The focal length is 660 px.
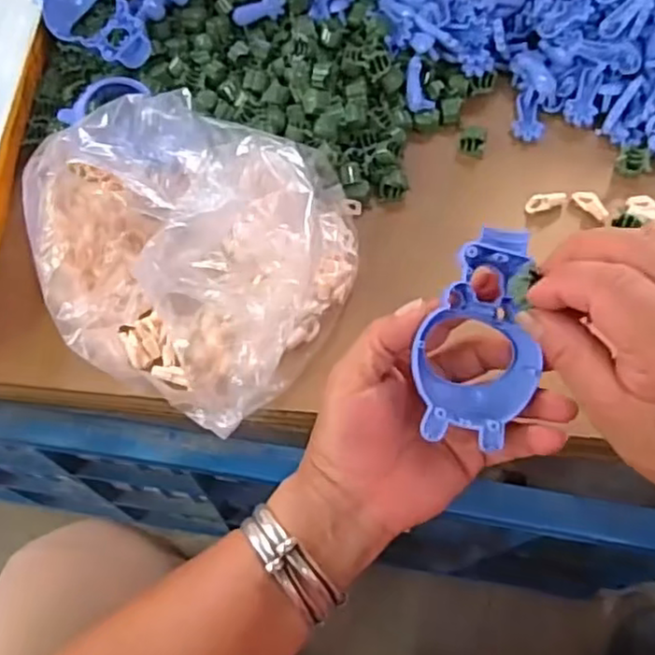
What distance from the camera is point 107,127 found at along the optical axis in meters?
0.35

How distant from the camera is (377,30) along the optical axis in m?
0.46

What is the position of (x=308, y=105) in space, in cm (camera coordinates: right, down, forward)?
(-1.6, -14.9, 43.7)

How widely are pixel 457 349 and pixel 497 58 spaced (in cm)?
23.8

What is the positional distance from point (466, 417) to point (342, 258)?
0.13 m

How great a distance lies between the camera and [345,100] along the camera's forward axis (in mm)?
439

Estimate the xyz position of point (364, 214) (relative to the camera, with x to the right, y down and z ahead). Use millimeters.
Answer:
(21, -75, 436)

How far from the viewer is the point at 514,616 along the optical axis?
0.76 meters

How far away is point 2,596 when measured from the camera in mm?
359

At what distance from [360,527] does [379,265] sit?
0.542 ft

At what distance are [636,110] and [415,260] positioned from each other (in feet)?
0.61

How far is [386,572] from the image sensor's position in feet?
2.58

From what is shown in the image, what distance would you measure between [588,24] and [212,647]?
1.458 feet

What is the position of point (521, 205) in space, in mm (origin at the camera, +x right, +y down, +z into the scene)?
(121, -81, 441)

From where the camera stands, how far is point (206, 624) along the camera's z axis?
0.29m

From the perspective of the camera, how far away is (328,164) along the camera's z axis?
0.42 meters

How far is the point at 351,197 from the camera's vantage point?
1.412 feet
